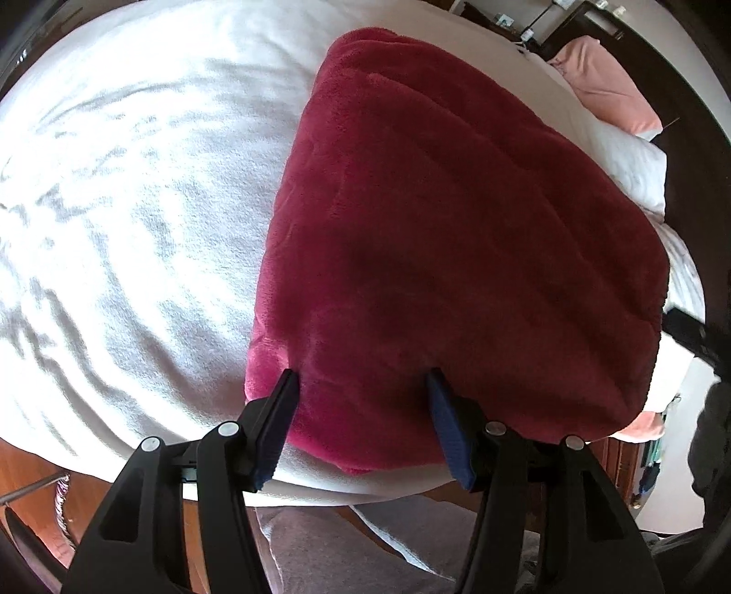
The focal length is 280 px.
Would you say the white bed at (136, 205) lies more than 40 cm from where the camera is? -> nope
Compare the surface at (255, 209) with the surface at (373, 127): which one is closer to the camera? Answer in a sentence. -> I'd say the surface at (373, 127).
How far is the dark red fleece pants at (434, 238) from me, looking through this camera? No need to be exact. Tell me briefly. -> Roughly 13 cm from the viewpoint.
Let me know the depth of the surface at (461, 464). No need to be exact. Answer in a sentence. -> The camera is 7 cm from the surface at (461, 464).
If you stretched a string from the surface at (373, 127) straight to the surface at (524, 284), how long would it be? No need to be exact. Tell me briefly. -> Around 12 cm.
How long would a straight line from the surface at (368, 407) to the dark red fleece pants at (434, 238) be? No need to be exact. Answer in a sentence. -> I'd say 8 cm.
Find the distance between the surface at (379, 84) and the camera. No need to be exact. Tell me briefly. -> About 13 cm from the camera.
